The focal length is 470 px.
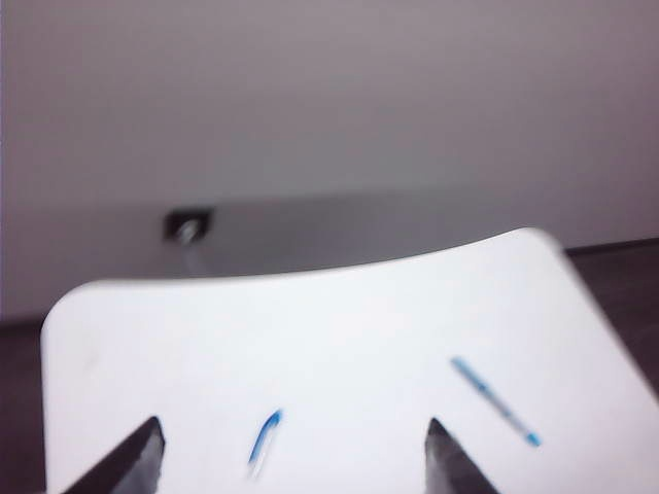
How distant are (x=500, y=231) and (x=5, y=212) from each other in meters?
1.255

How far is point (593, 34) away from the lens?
35.36 inches

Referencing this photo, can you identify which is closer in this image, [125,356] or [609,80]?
[125,356]

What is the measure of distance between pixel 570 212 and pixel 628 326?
1.779 ft

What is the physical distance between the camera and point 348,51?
755mm

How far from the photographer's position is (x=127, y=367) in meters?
0.477

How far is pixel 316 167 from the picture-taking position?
0.954m

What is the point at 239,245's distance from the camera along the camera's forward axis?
108.5 cm

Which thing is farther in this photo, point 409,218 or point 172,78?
point 409,218

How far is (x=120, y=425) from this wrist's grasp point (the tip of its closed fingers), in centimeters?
42.2

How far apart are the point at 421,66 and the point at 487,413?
0.584m

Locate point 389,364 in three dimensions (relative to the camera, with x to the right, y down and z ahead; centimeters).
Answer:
(6.2, 14.1, 56.6)

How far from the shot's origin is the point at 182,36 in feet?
2.138

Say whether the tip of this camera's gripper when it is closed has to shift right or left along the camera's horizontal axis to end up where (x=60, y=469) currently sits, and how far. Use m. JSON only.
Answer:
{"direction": "left", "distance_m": 0.232}

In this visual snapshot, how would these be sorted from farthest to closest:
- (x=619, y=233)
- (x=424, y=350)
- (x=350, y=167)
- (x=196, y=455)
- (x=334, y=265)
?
(x=619, y=233), (x=334, y=265), (x=350, y=167), (x=424, y=350), (x=196, y=455)

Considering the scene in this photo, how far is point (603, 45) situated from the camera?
3.068ft

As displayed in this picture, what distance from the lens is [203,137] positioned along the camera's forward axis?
804 millimetres

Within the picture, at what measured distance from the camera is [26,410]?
3.530ft

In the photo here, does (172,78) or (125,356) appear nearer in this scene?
(125,356)

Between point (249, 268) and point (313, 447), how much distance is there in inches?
28.92

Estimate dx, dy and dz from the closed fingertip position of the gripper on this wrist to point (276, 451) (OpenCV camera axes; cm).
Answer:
(-5.3, 16.6, 37.6)

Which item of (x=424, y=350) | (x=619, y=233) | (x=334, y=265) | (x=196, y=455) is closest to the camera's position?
(x=196, y=455)

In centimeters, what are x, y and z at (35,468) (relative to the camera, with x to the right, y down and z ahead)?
(-66.2, 48.3, 101.9)

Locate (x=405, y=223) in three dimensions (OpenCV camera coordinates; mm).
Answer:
(178, -65, 1243)

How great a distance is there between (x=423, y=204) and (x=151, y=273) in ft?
2.223

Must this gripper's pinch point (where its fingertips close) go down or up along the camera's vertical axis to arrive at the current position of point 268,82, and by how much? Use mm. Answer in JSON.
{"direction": "up", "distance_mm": 305}

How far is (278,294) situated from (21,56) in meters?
0.459
